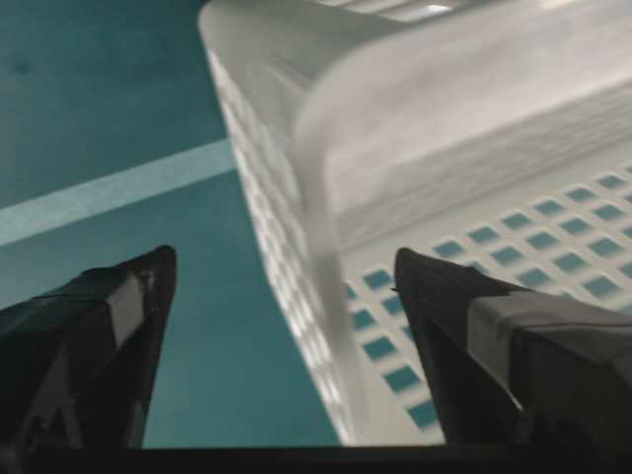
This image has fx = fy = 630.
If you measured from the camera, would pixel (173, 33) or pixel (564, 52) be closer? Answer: Looks like pixel (173, 33).
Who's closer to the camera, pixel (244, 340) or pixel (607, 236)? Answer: It looks like pixel (607, 236) is nearer.
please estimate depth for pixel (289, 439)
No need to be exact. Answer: Estimated at 12 in.
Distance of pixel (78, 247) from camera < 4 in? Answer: No.
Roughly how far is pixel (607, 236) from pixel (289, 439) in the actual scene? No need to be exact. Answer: It comes to 7 in.
